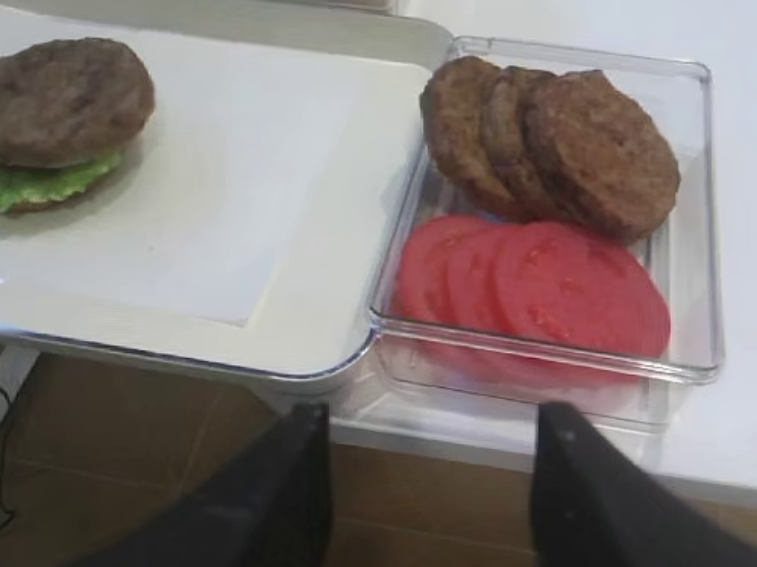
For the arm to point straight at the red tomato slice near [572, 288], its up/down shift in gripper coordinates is 0.043 m down.
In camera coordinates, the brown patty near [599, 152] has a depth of 0.343 m.
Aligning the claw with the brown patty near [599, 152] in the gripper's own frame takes 0.078 m to the right and 0.007 m up.
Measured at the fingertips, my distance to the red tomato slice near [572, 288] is 0.207 m.
